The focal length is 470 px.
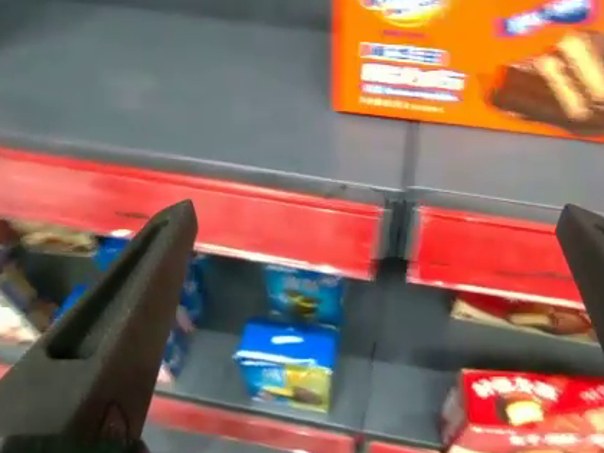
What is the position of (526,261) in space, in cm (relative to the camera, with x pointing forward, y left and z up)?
(21.9, -10.8, -1.7)

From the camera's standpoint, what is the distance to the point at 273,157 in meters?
0.244

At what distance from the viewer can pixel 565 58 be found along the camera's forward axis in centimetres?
21.2

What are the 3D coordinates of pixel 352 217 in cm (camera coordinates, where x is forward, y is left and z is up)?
(22.9, -2.5, 0.4)

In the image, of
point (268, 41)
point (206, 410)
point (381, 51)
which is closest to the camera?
point (381, 51)

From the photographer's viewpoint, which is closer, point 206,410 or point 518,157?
point 518,157

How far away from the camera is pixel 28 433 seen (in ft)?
0.219

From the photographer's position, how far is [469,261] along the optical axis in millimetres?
225

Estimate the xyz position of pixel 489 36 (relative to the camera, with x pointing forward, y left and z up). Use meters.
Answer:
(0.212, -0.086, 0.087)

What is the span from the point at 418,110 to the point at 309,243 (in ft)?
0.302

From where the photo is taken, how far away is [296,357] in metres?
0.462

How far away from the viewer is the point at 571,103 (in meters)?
0.228

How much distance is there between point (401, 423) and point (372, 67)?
17.16 inches

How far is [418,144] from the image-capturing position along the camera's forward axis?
9.68 inches

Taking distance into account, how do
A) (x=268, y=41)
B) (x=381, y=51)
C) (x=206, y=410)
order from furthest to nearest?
(x=206, y=410), (x=268, y=41), (x=381, y=51)

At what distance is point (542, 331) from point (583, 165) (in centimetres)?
42.1

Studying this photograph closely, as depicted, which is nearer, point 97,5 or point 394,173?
point 394,173

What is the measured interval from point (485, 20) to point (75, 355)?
0.206 m

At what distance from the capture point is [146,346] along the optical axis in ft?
0.312

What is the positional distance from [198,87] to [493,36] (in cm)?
16.4

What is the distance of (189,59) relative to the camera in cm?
30.0

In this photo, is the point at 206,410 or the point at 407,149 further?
the point at 206,410
